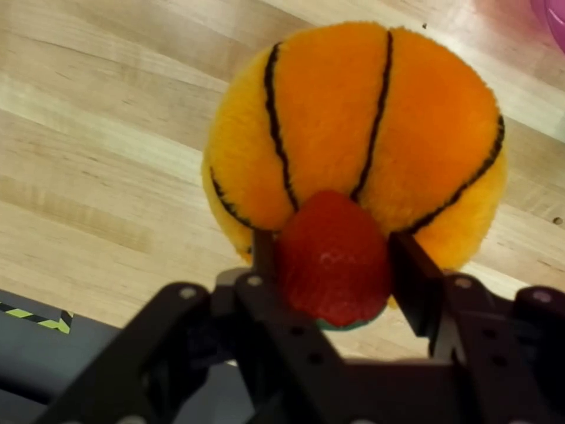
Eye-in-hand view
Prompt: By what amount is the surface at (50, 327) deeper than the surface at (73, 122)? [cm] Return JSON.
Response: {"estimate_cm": 149.7}

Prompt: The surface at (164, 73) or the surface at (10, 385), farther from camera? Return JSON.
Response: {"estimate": "surface at (10, 385)"}

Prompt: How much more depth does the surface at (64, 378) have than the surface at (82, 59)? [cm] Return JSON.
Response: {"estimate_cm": 169.0}

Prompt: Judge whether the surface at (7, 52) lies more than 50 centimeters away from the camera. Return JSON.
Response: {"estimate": false}

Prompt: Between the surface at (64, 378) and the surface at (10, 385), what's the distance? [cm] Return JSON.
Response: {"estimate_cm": 28.1}

